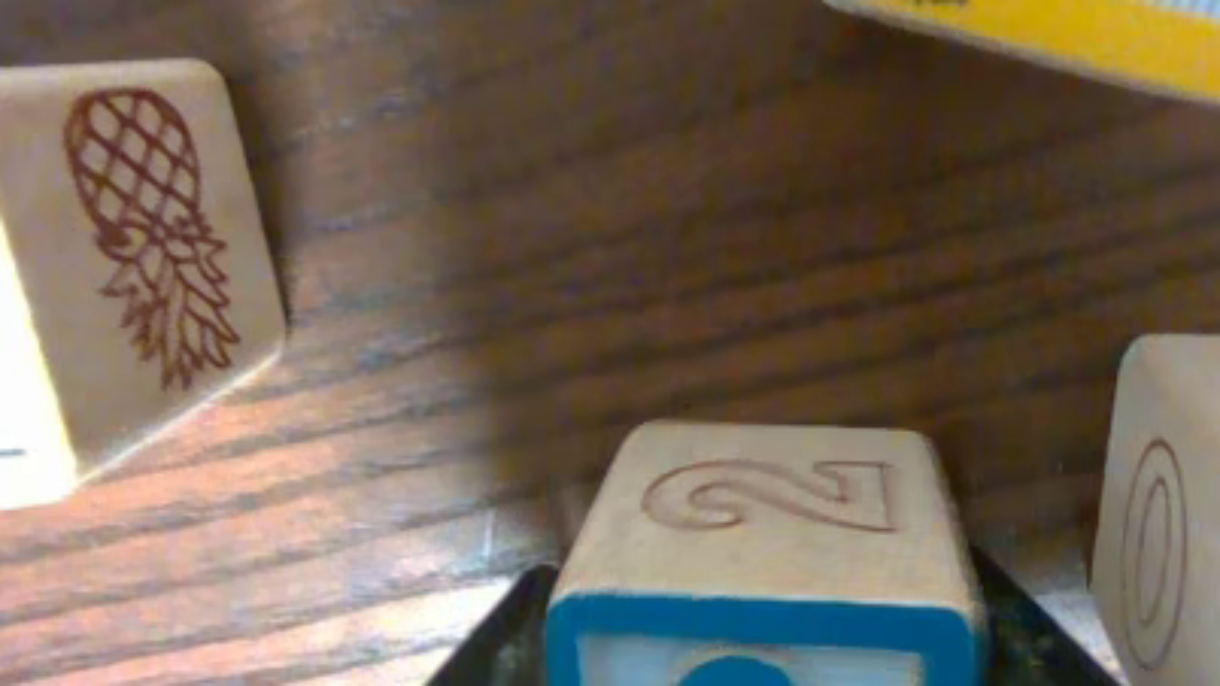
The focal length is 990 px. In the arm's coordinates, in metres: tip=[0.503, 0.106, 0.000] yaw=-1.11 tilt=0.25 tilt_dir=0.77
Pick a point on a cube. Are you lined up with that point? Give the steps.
Cube: pixel (763, 623)
Spot straight below the gripper: (727, 648)
Offset right in the picture ≈ 0.004 m
Offset up in the picture ≈ 0.016 m
Picture right, in the arm's axes = (cos(yaw), sin(yaw)) = (cos(-1.11), sin(-1.11)) = (0.445, -0.896)
Picture up, in the arm's axes = (-sin(yaw), cos(yaw)) = (0.896, 0.445)
Move = offset right × picture right + offset up × picture up = 0.004 × (0.445, -0.896) + 0.016 × (0.896, 0.445) = (0.016, 0.004) m
Goal = tip + move = (0.503, 0.106) + (0.016, 0.004) = (0.519, 0.110) m
Length of the move = √(0.016² + 0.004²) = 0.016 m
Lined up (within 0.02 m)? 0.016 < 0.02, so yes
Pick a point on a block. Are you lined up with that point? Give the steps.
Block: pixel (22, 289)
Spot straight below the gripper: (727, 648)
Offset right in the picture ≈ -0.046 m
Offset up in the picture ≈ 0.040 m
Picture right, in the arm's axes = (cos(yaw), sin(yaw)) = (cos(-1.11), sin(-1.11)) = (0.445, -0.896)
Picture up, in the arm's axes = (-sin(yaw), cos(yaw)) = (0.896, 0.445)
Move = offset right × picture right + offset up × picture up = -0.046 × (0.445, -0.896) + 0.040 × (0.896, 0.445) = (0.015, 0.059) m
Goal = tip + move = (0.503, 0.106) + (0.015, 0.059) = (0.518, 0.165) m
Length of the move = √(0.015² + 0.059²) = 0.061 m
Lined up (within 0.02 m)? 0.061 ≥ 0.02, so no
